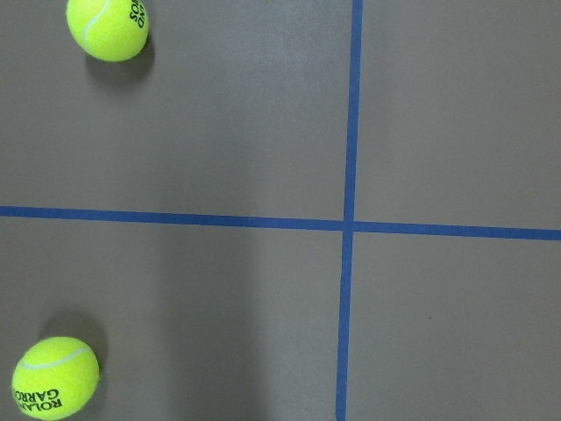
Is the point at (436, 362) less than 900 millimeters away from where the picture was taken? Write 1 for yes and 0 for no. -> 1
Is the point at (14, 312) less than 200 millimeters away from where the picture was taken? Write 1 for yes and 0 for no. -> 0
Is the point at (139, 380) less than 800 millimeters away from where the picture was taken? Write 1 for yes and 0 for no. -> 1
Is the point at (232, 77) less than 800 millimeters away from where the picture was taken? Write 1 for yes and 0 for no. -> 1
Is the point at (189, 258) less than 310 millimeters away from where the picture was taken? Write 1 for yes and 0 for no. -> 0
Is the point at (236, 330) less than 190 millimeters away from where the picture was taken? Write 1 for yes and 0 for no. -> 0
